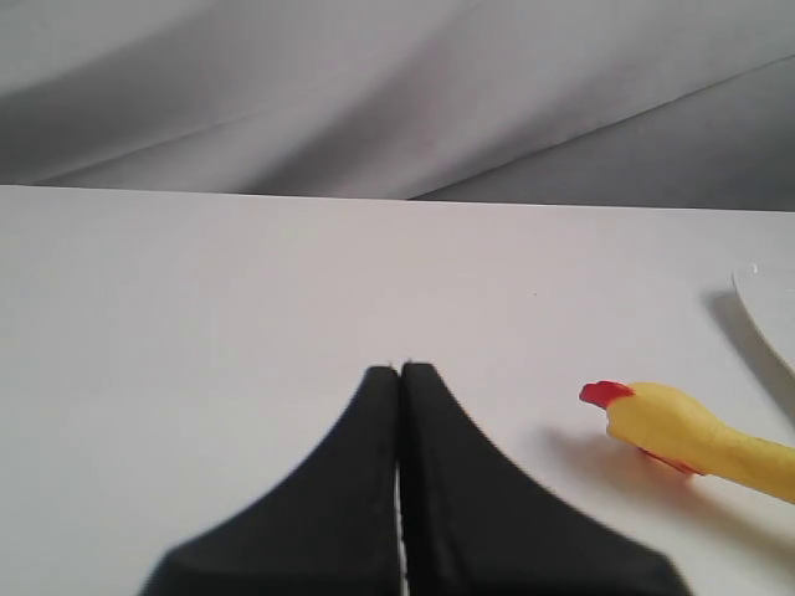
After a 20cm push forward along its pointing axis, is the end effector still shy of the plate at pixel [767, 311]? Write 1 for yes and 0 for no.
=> 1
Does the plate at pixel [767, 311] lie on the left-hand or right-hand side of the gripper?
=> right
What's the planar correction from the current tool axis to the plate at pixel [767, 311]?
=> right by 27.1cm; down by 11.5cm
